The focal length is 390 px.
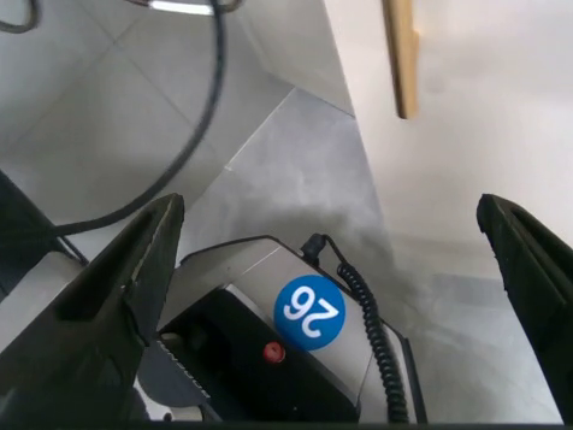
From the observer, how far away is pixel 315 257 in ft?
2.119

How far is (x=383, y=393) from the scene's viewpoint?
0.545 metres

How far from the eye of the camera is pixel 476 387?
1.942 ft

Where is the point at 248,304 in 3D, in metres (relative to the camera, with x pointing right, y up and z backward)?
(-0.059, -0.140, -0.621)

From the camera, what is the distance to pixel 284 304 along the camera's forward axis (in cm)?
60.9

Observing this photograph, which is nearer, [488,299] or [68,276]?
[68,276]

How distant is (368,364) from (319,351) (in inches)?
2.88

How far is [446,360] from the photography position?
2.029ft

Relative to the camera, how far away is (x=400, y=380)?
1.778 ft

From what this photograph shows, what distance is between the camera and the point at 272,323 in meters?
0.603

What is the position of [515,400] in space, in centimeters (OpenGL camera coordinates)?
(34.4, -27.8, -56.9)

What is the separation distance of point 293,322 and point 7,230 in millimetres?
381

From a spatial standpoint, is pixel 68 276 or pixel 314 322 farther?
pixel 314 322

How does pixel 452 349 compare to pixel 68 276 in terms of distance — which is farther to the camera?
pixel 452 349

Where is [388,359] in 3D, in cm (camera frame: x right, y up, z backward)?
(14.5, -20.5, -55.0)

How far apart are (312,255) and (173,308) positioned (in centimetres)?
24.3

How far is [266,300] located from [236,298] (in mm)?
49

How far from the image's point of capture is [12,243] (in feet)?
1.456

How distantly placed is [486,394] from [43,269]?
62.5cm

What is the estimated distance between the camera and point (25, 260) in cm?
43.6

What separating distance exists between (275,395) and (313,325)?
0.110m
